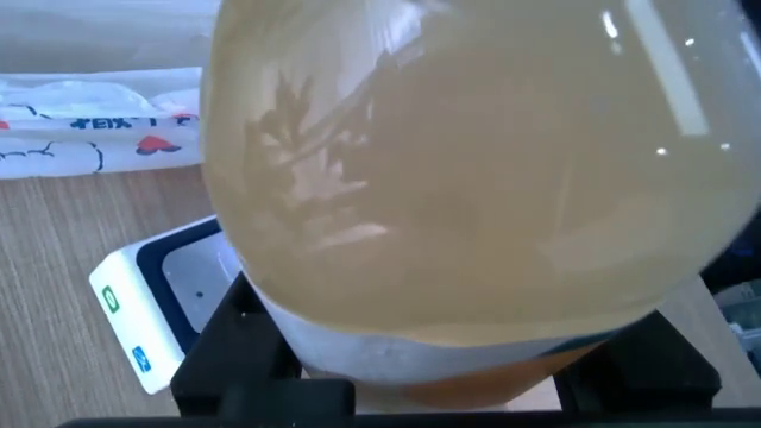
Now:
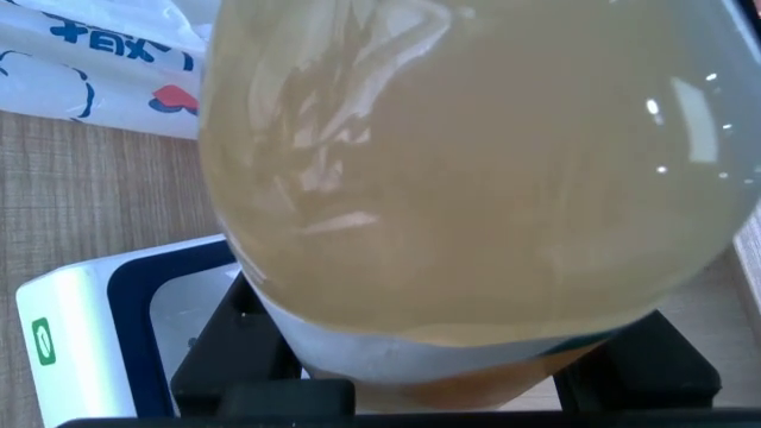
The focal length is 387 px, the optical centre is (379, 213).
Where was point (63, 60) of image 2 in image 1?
[80, 139]
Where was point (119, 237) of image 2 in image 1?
[139, 237]
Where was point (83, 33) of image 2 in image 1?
[88, 122]
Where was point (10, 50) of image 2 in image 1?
[51, 141]
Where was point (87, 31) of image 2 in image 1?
[90, 120]
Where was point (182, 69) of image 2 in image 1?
[150, 126]
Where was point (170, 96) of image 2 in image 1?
[149, 143]
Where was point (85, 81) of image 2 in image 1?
[95, 148]
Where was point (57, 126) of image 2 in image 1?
[85, 179]
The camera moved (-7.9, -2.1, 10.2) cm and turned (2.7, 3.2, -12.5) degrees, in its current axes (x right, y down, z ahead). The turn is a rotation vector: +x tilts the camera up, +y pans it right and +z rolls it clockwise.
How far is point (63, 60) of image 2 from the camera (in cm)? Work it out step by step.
In image 1: (80, 139)
Lens distortion: small
With the camera's turn undone = (80, 139) rotated by (-2.7, -3.2, 12.5) degrees = (70, 88)
Parallax in y = 88 - 60 = 28 px
Pixels from centre = 88 - 213 = -125 px
Depth = (focal length · move down - pixels from centre · move ahead) / parallax = (387 · (-2.1) - (-125) · 10.2) / 28 = (-812.7 - (-1275)) / 28 = 462.3 / 28 = 16.5 cm
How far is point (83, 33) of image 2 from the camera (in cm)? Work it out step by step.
In image 1: (88, 122)
Lens distortion: small
With the camera's turn undone = (88, 122) rotated by (-2.7, -3.2, 12.5) degrees = (83, 73)
Parallax in y = 73 - 33 = 40 px
Pixels from centre = 73 - 213 = -140 px
Depth = (focal length · move down - pixels from centre · move ahead) / parallax = (387 · (-2.1) - (-140) · 10.2) / 40 = (-812.7 - (-1428)) / 40 = 615.3 / 40 = 15.4 cm
